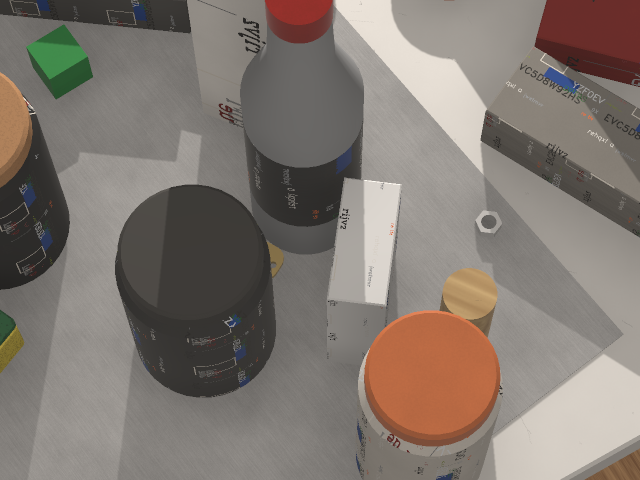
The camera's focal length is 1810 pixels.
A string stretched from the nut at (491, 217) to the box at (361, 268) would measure 13.5 cm.
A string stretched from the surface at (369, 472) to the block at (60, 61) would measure 29.2 cm.
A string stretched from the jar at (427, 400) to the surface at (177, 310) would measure 12.6 cm.
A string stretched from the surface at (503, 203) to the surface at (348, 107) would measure 17.3 cm.
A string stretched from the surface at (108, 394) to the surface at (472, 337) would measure 22.9 cm.
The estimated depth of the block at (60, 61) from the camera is 100.8 cm.
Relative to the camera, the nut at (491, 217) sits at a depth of 99.4 cm.
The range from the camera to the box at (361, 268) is 88.4 cm.
